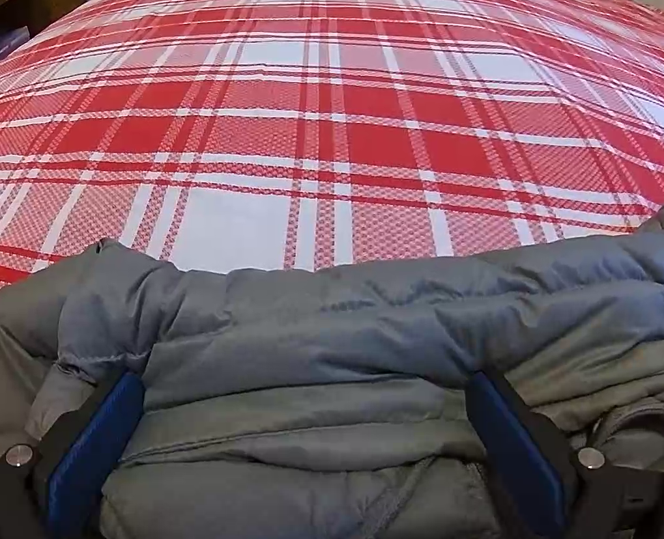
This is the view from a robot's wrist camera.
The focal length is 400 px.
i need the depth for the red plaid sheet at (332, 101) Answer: ~20.5 centimeters
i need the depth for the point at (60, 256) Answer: ~13.8 centimeters
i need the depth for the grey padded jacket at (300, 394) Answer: ~9.6 centimeters
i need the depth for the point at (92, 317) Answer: ~9.4 centimeters
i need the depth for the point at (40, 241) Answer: ~14.2 centimeters
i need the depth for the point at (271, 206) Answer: ~15.7 centimeters
